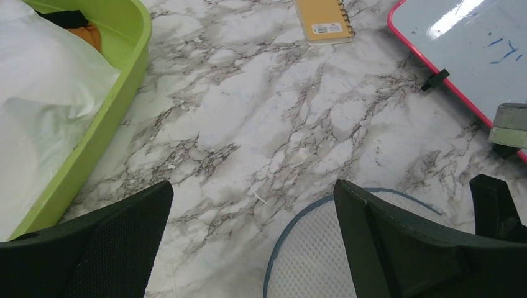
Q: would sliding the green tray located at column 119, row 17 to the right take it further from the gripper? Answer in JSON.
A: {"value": false}
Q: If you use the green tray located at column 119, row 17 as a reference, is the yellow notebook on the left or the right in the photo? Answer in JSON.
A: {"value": "right"}
